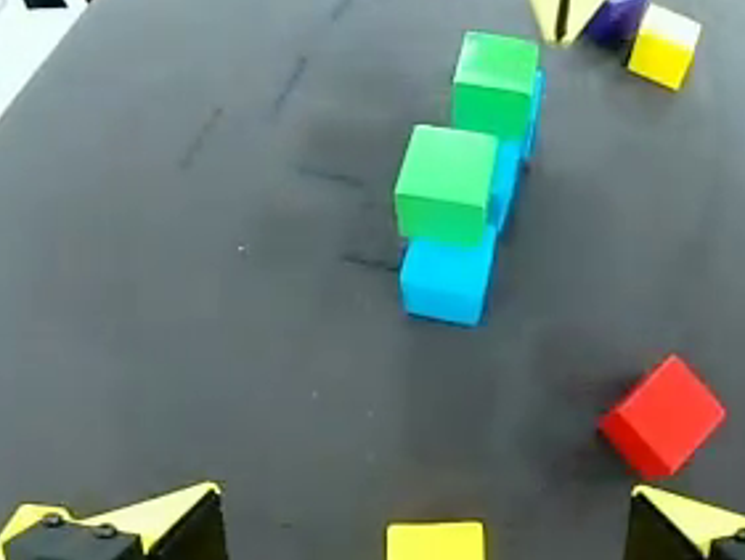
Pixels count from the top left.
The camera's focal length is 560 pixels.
The red cube at (672,410) is the target. Which way does the yellow cube at (436,558) have to move in the image to reach it, right or left?
[1] right
[2] left
1
In terms of the image's left and right, which way does the blue cube at (441,277) go to reach the red cube at (672,410)?
[1] right
[2] left
1
In the image, is the green cube at (441,197) up or down from the red cube at (672,410)?
[1] up
[2] down
1
